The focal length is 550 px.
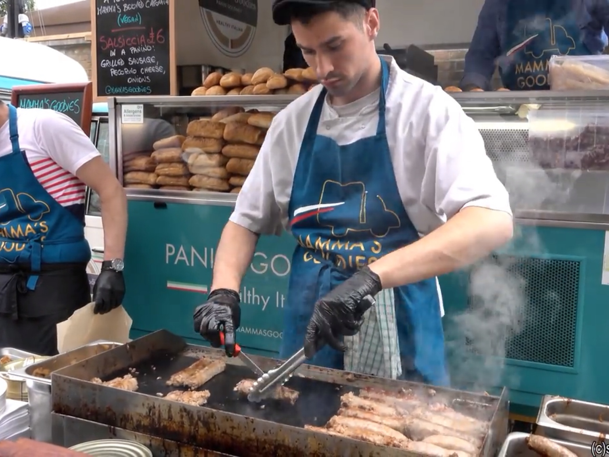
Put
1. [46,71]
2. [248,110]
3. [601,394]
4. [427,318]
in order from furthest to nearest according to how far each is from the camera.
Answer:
[46,71] > [248,110] > [601,394] > [427,318]

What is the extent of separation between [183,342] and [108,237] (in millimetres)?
1064

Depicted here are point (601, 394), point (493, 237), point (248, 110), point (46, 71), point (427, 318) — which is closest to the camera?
point (493, 237)

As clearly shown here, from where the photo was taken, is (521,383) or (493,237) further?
(521,383)

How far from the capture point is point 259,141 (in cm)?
330

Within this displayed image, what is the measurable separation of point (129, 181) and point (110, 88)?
0.82m

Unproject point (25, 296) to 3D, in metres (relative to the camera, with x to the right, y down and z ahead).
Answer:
(-1.38, 0.34, 2.80)

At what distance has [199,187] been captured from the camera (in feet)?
11.2

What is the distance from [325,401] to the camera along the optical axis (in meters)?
1.68

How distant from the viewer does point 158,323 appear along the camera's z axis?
3.55 m

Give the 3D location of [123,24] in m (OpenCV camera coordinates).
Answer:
(-1.26, -1.43, 3.92)

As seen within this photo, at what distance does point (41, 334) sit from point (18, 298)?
0.21m

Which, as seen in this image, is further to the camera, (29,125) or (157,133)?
(157,133)

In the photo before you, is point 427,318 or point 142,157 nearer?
point 427,318

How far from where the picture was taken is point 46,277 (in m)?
2.79

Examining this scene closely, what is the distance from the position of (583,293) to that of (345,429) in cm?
163

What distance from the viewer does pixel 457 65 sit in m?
4.89

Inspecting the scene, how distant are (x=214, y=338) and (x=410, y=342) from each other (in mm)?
671

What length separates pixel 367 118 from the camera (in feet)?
6.27

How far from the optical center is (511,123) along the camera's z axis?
2686 millimetres

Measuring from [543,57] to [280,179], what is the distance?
6.37 ft

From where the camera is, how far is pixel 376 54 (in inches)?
75.2

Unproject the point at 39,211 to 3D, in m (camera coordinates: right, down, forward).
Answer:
(-1.30, -0.08, 2.75)
